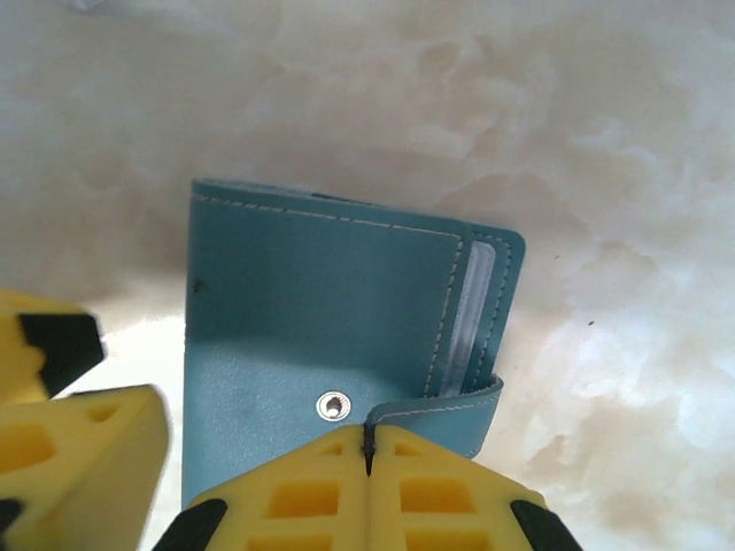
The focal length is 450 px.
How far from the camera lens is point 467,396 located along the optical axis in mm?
118

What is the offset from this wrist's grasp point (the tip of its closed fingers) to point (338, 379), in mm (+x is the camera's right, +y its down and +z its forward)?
(-8, -10, 24)

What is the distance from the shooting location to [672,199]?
0.12 m

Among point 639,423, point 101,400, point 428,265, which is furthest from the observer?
point 639,423

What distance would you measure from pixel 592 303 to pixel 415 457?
82 millimetres

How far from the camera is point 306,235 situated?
108 millimetres

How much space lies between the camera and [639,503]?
15.4 cm

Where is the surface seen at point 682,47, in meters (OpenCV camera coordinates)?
(0.077, -0.057, 0.109)

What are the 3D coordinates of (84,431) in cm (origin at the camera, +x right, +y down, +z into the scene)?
(-4.3, 2.3, 6.8)

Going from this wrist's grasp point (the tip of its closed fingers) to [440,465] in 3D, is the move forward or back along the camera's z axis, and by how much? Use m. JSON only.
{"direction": "back", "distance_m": 0.021}

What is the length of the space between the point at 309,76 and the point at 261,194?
3.2 cm

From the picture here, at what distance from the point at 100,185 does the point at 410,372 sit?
0.311ft

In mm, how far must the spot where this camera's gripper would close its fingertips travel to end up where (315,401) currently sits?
30

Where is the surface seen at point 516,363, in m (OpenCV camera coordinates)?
(0.045, 0.025, 0.136)

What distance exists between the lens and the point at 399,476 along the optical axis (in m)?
0.07

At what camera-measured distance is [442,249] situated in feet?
0.36

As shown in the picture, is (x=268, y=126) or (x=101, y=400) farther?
(x=268, y=126)

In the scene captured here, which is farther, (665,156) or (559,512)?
(559,512)

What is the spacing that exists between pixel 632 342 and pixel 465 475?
0.303ft

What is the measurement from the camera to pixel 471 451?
0.13 m

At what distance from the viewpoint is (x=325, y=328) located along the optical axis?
113 mm

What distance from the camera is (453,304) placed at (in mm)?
113

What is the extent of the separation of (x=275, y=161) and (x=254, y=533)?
87mm

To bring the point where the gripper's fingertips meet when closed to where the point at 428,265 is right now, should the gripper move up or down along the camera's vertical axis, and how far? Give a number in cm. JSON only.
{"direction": "up", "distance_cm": 3.9}

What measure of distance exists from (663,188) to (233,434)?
0.437 feet

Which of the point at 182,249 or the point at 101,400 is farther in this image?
the point at 182,249

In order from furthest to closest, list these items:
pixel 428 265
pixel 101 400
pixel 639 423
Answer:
1. pixel 639 423
2. pixel 428 265
3. pixel 101 400
